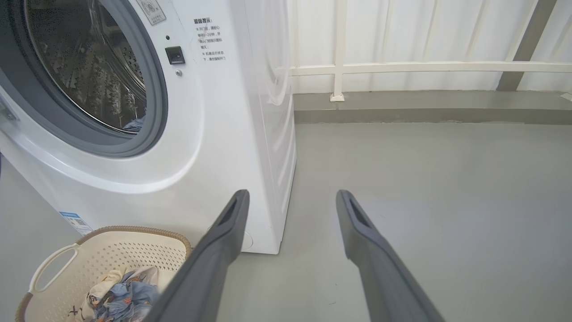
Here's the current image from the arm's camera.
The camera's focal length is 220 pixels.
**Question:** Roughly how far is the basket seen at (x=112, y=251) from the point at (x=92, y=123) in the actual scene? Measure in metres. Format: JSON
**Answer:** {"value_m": 0.288}

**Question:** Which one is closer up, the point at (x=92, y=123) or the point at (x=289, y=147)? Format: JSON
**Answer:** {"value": "point at (x=92, y=123)"}

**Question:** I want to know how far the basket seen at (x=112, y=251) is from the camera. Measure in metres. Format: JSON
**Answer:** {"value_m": 0.496}

